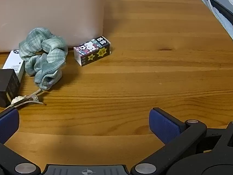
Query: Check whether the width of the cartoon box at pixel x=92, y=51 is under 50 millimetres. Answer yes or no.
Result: Yes.
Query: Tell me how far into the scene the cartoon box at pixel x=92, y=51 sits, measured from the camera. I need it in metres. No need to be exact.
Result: 0.29
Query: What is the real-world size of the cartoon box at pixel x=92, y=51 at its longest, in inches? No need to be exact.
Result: 2
